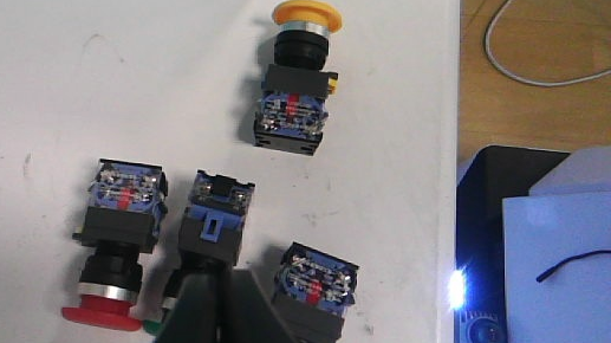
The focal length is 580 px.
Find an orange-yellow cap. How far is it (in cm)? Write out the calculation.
Pixel: (297, 10)
Edge pixels: (274, 9), (341, 18)
Size in the image = sqrt((341 - 274)^2 + (18 - 9)^2) = 68 px
Actual size ≈ 3.6 cm
Distance = focal length * actual size / size in the image = 580 * 3.6 / 68 = 30.7 cm
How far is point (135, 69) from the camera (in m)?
0.34
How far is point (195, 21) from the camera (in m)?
0.34
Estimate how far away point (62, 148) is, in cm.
32.6
